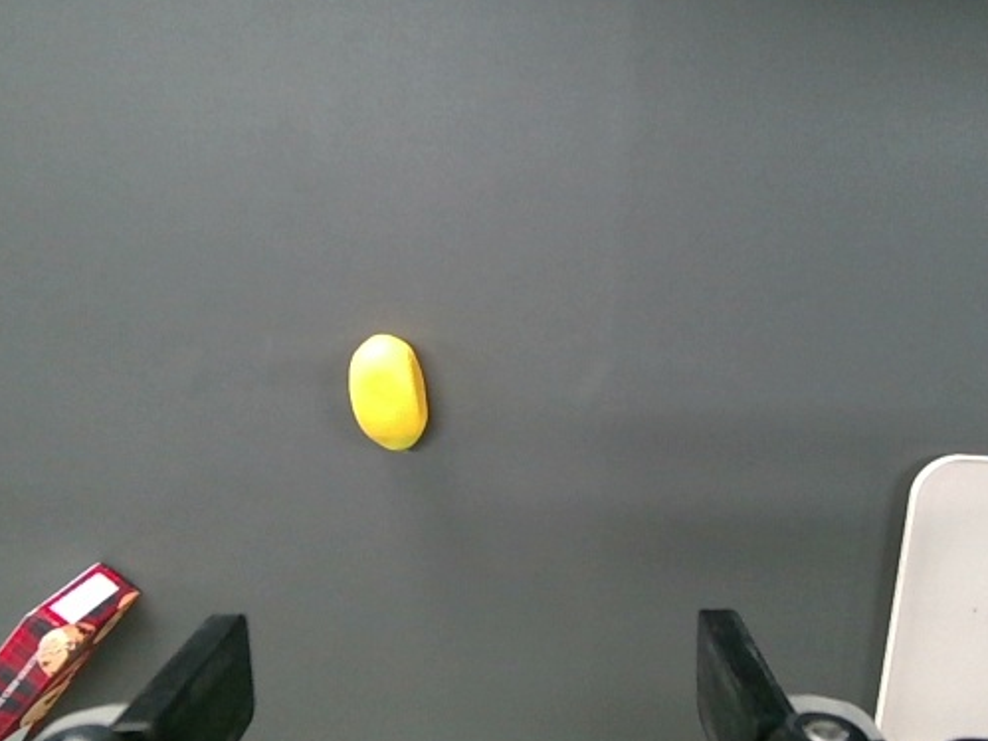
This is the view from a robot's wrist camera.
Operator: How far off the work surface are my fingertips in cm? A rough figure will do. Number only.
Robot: 41
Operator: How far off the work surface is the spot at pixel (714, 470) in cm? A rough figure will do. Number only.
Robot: 0
